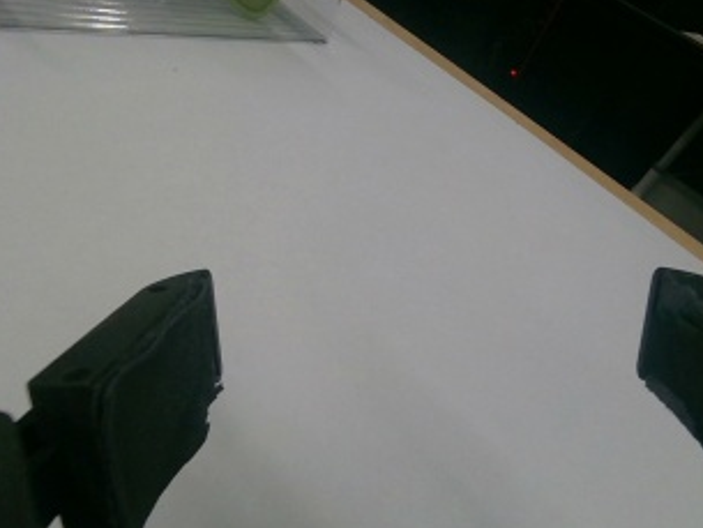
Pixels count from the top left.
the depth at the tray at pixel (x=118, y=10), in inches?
12.9 in
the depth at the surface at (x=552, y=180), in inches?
15.1 in
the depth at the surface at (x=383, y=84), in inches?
15.9 in
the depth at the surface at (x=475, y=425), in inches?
7.4 in
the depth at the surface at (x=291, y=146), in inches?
11.2 in
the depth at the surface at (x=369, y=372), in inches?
7.5 in
